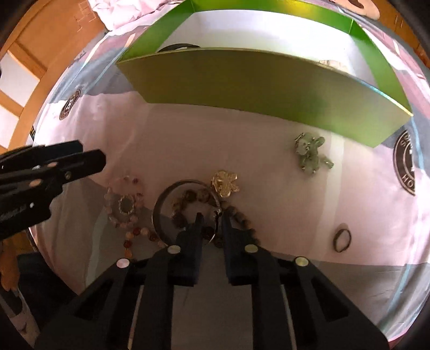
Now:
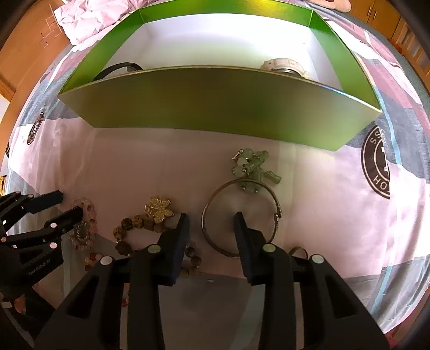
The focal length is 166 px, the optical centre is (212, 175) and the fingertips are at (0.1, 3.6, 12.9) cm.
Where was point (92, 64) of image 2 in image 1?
[149, 41]
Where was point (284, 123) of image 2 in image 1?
[334, 116]
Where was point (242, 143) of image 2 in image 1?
[300, 129]
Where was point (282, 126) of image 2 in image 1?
[333, 118]
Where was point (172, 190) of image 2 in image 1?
[237, 166]
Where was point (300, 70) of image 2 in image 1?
[347, 72]
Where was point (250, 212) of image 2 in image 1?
[306, 191]
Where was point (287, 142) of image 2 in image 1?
[336, 134]
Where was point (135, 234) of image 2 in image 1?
[195, 208]
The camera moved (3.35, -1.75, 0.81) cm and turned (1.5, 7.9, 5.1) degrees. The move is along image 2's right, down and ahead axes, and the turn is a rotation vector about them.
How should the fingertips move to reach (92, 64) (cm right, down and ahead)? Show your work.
In image 1: (149, 41)
Lens distortion: too large to triangulate
Depth by eye ≈ 12.3 cm
Right of the camera ≈ -14.2 cm
Down from the camera ≈ -13.2 cm
Offset = (right, down, depth) - fingertips = (-14.2, -13.2, 12.3) - (0.1, 3.6, 12.9) = (-14.3, -16.8, -0.6) cm
Between the fingers? no
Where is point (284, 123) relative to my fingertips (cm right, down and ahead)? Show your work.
In image 1: (334, 116)
Lens distortion: too large to triangulate
Depth by eye ≈ 11.0 cm
Right of the camera ≈ 5.3 cm
Down from the camera ≈ -3.9 cm
Offset = (right, down, depth) - fingertips = (5.3, -3.9, 11.0) - (0.1, 3.6, 12.9) = (5.2, -7.5, -1.9) cm
Between the fingers? no
